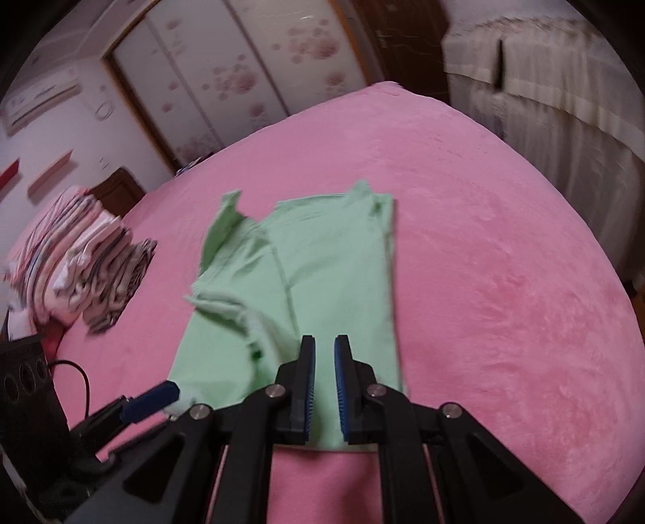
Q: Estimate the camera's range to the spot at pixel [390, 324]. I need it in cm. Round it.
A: Around 18 centimeters.
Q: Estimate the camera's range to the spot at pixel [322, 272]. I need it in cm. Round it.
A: Around 25 centimeters.
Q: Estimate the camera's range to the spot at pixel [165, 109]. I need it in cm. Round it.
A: Around 163 centimeters.
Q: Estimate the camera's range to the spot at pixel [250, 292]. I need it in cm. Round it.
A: Around 26 centimeters.
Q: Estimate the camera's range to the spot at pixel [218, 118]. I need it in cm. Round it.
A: Around 176 centimeters.
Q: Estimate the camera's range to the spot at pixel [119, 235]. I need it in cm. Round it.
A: Around 48 centimeters.
